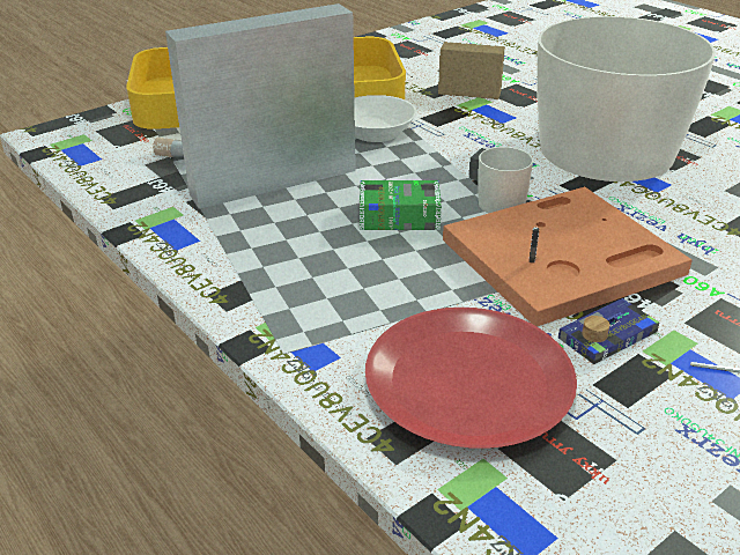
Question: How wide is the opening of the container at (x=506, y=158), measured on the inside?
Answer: 5 cm.

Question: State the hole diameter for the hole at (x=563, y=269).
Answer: 3 cm.

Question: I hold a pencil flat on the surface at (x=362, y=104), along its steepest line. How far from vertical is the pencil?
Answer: 35 deg.

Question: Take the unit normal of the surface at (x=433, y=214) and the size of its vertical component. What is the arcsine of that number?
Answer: 0 deg.

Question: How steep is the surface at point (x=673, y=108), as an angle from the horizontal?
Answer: 84 deg.

